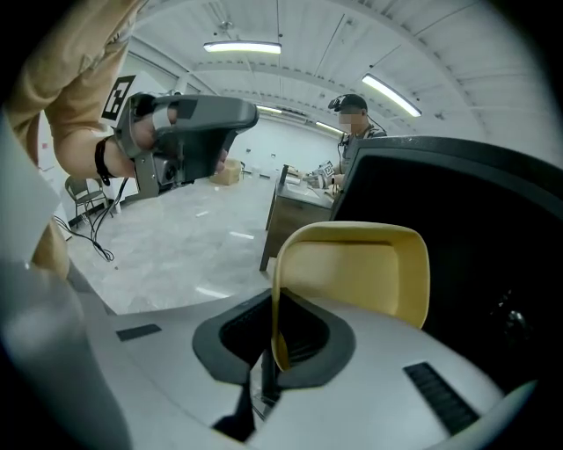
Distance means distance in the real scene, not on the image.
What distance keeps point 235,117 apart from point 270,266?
1337mm

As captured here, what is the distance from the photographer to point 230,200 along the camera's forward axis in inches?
100.72

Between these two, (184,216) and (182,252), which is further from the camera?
(184,216)

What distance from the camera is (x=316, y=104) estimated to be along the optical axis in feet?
10.03

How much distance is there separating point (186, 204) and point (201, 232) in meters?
0.92

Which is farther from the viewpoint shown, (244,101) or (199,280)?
(199,280)

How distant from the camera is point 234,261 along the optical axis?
4.125 ft

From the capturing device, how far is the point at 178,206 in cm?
186.7

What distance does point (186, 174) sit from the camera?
14.3 cm

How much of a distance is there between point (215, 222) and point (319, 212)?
144.0 centimetres

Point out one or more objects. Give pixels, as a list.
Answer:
- container [356,273]

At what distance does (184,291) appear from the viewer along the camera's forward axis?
82.3cm

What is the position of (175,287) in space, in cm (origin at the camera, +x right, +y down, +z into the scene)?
(-81.9, 51.7, 81.5)

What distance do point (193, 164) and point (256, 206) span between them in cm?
253.7

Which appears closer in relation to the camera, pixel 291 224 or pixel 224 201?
pixel 291 224

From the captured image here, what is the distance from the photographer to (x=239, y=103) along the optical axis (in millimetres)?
94

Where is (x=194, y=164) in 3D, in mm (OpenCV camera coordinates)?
(-104, -70, 139)

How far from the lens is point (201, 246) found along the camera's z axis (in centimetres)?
129.7
